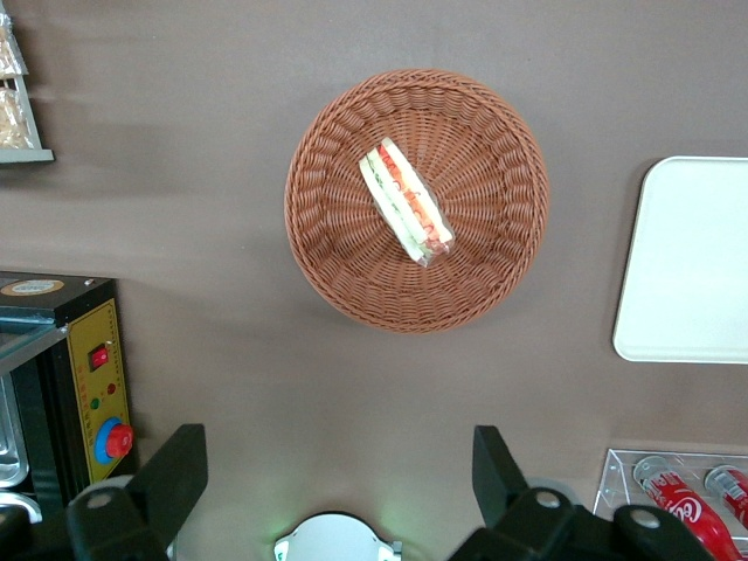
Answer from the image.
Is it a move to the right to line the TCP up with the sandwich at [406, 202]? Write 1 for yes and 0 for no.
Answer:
1
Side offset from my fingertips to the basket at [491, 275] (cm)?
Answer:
15.1 cm right.
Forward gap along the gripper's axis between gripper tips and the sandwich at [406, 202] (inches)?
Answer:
Approx. 12.3 in.
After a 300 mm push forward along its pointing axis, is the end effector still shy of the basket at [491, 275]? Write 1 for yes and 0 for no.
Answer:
1
